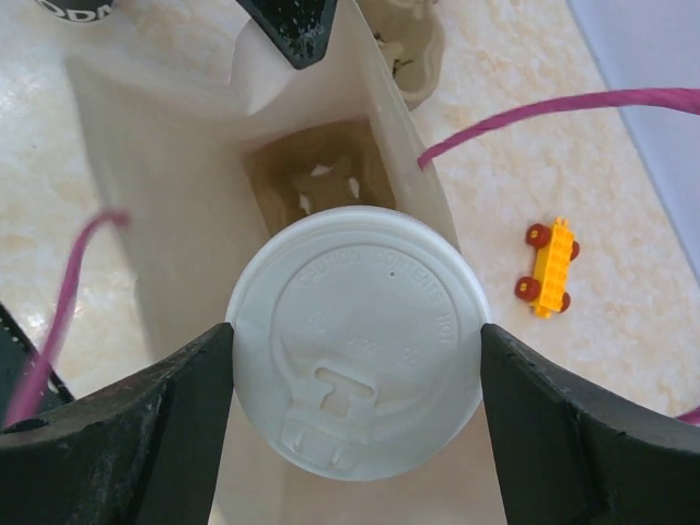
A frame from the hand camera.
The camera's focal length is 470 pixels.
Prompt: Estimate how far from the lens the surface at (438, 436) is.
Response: Roughly 14 cm.

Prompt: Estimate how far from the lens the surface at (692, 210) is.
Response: Roughly 65 cm.

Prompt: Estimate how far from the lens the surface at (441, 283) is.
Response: Roughly 14 cm.

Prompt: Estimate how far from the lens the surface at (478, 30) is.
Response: Roughly 55 cm.

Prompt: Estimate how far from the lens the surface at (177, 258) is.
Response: Roughly 40 cm.

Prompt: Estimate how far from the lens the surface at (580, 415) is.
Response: Roughly 8 cm.

